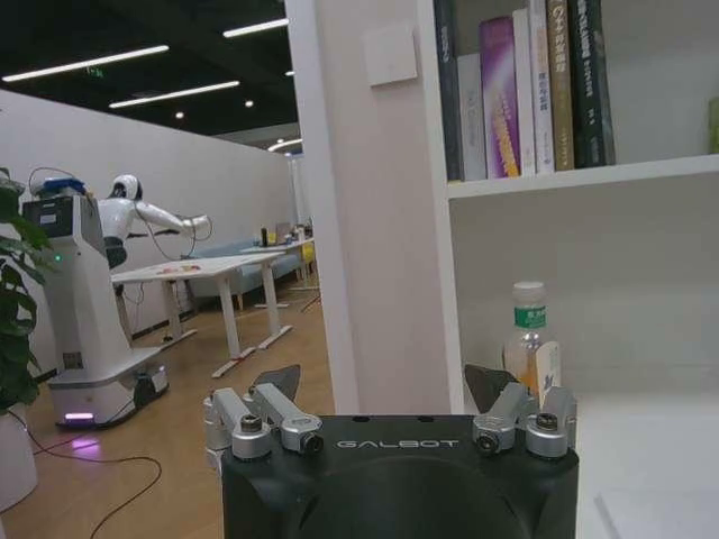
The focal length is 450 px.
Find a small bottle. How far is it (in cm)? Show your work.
Pixel: (530, 334)
Edges: (512, 334), (551, 340)
Size in pixels = sqrt((551 - 512)^2 + (340 - 334)^2) = 39 px
True size ≈ 5.0 cm
Depth = focal length * true size / size in pixels = 450 * 5.0 / 39 = 57.7 cm
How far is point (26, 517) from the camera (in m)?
1.777
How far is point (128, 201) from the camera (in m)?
2.849
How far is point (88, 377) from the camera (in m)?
2.441
